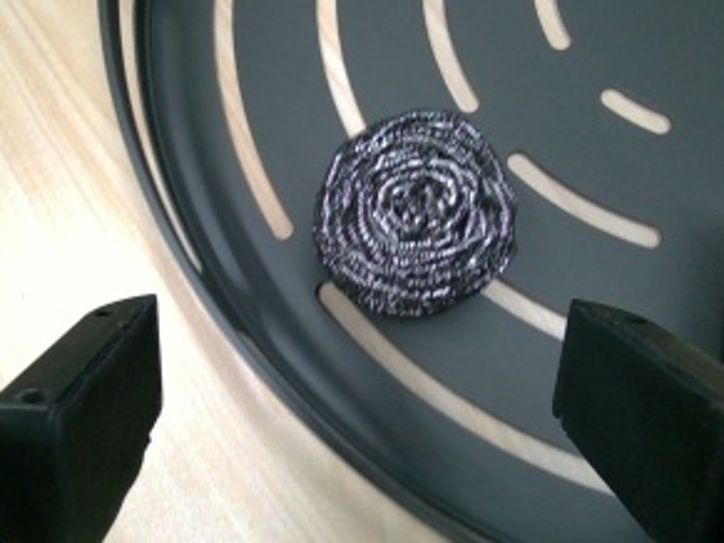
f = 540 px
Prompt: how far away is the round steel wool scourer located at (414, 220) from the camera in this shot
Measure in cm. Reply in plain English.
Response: About 14.7 centimeters from the camera.

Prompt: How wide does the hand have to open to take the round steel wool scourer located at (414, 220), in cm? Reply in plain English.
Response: Maybe 5.6 centimeters.

